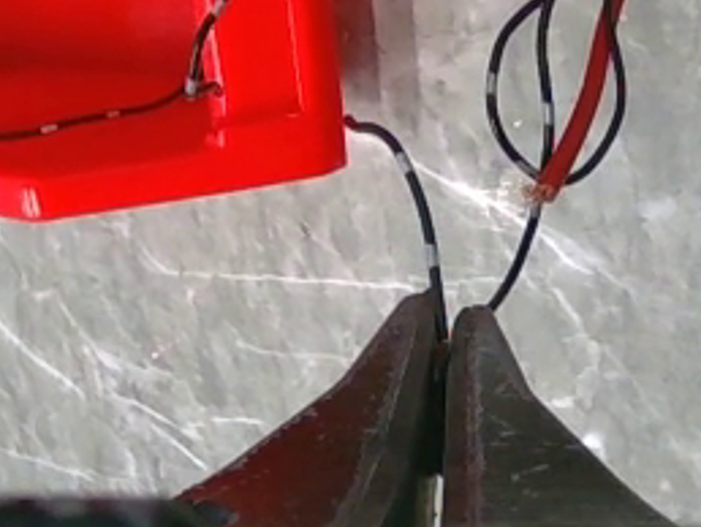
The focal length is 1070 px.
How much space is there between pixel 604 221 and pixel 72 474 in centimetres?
23.7

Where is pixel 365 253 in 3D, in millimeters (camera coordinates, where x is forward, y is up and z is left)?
(282, 3, -5)

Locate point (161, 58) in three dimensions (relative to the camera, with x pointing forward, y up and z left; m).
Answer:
(0.299, 0.057, 0.051)

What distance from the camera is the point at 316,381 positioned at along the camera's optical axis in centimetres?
30.8

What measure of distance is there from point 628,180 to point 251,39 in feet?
0.286

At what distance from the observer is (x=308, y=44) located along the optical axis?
229 millimetres

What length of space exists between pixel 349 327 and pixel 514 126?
8.0 centimetres

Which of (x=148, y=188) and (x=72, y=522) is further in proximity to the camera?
(x=148, y=188)

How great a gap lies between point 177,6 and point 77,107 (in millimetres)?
37

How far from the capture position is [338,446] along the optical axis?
0.095 metres

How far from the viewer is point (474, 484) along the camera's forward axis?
0.086 m

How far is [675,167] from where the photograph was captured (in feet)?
0.728

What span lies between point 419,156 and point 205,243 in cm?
8.3

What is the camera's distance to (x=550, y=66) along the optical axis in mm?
232

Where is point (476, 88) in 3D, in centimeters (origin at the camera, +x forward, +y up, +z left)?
(24.5, 4.1, -3.0)

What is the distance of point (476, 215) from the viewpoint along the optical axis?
0.257 meters

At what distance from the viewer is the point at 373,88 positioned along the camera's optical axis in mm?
262

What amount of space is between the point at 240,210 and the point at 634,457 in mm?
127

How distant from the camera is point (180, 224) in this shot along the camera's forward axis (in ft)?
1.047
